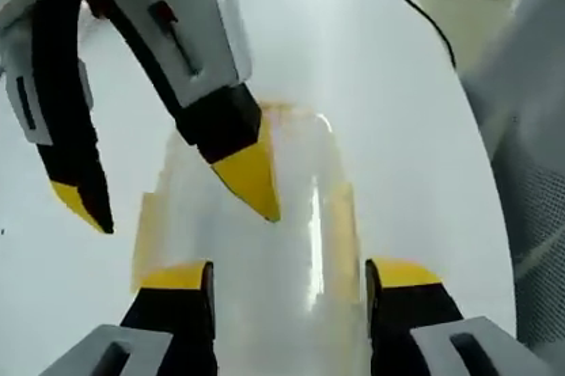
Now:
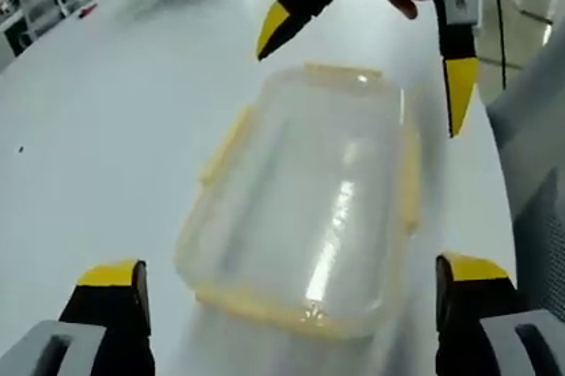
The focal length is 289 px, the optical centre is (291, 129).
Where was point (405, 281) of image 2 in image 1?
hidden
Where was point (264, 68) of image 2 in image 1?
hidden
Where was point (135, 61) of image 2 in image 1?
hidden
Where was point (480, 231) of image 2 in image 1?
[468, 242]
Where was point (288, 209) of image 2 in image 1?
[258, 261]
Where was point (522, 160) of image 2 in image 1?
[508, 141]
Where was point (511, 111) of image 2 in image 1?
[488, 87]
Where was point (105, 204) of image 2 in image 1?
[88, 281]
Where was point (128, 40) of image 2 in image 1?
hidden
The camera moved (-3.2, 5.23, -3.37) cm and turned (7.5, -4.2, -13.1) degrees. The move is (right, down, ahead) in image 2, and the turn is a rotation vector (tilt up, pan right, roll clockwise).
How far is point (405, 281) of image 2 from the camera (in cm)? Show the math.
Same point in image 1: hidden, so can't triangulate
Depth by eye ≈ 16.7 cm
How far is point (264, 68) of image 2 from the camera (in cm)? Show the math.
Same point in image 1: hidden, so can't triangulate
Depth by eye ≈ 35.4 cm
